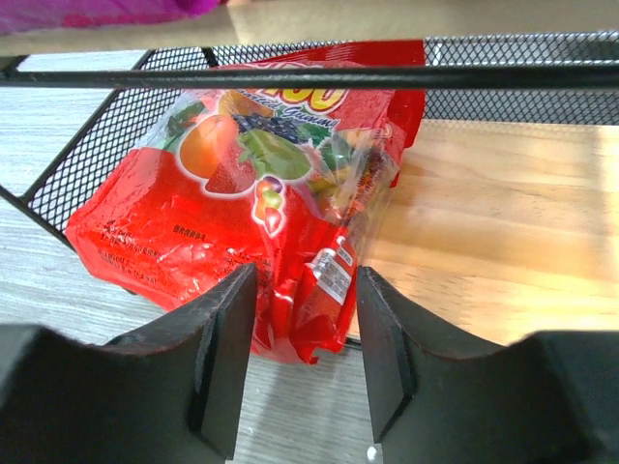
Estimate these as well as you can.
[request] Say whether the purple bag at x=20, y=14 is left of the gripper.
Options: Yes | No
[reply] Yes
[request] Along the gripper's forward direction, how far do the fingertips have left to the red bag at x=272, y=178?
Options: 4.2 centimetres | 8.1 centimetres | 2.2 centimetres
[reply] 4.2 centimetres
[request] How far must the arm move sideways so the gripper is aligned with the red bag at x=272, y=178?
[reply] left by 1.4 centimetres
[request] How far into the scene is the purple bag at x=20, y=14, counting from the camera?
Options: 12.0 centimetres | 6.2 centimetres | 3.2 centimetres
[reply] 6.2 centimetres
